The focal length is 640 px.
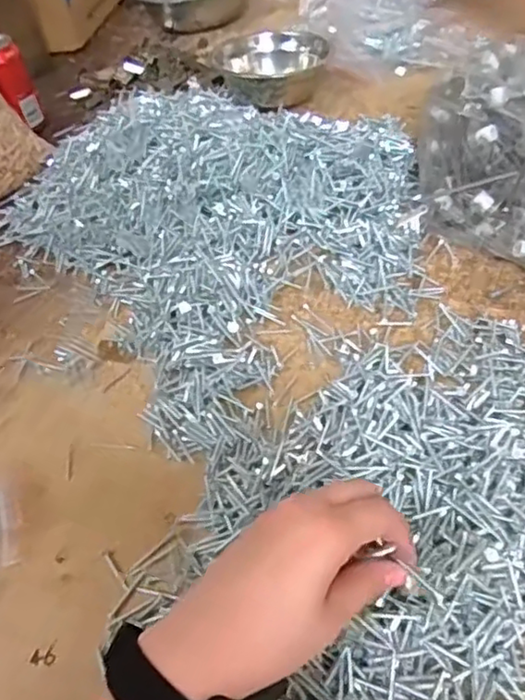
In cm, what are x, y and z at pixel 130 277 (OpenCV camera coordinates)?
(-12.6, -6.9, 60.6)

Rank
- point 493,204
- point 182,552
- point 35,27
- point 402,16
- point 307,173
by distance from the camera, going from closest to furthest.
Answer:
point 182,552
point 493,204
point 307,173
point 402,16
point 35,27

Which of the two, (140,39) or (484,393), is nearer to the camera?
(484,393)

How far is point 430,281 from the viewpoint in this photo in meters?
0.57

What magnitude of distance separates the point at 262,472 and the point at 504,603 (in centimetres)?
16.4

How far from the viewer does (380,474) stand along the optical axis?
1.403 ft

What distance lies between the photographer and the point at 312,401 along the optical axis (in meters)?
0.49

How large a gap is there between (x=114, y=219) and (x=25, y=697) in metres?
0.43

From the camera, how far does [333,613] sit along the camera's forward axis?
29.8 cm

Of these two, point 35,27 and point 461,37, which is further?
point 35,27

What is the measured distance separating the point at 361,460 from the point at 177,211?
32.7cm

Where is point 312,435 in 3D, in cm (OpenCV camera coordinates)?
(3.6, 6.2, 45.8)

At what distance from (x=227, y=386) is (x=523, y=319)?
9.95 inches

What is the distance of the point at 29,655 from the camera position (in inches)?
15.32

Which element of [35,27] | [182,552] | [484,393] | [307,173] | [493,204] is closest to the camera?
[182,552]

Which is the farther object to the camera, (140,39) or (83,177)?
(140,39)

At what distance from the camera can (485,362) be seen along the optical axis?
0.49m

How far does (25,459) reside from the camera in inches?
19.24

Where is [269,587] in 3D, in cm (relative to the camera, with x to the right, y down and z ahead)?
(0.3, 10.5, 28.0)

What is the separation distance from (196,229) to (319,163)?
0.470 feet

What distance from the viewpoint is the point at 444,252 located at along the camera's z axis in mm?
598

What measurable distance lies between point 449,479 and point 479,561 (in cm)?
6.8

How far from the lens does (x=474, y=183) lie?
0.59 meters
